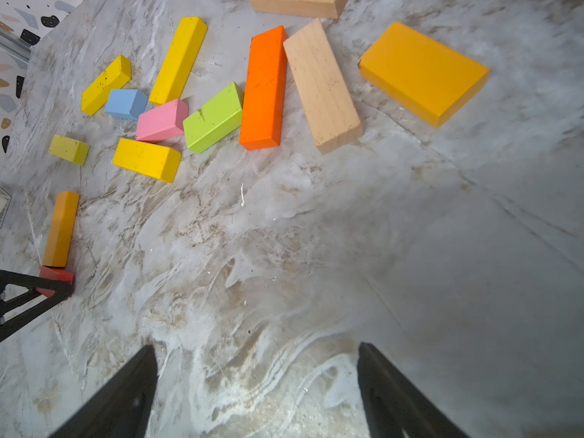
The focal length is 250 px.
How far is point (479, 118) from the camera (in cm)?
13.0
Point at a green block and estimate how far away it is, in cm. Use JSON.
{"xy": [208, 125], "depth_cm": 21.0}
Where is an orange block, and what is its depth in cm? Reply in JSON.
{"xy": [262, 117], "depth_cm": 18.3}
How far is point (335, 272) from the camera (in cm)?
15.1
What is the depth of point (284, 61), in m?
0.193
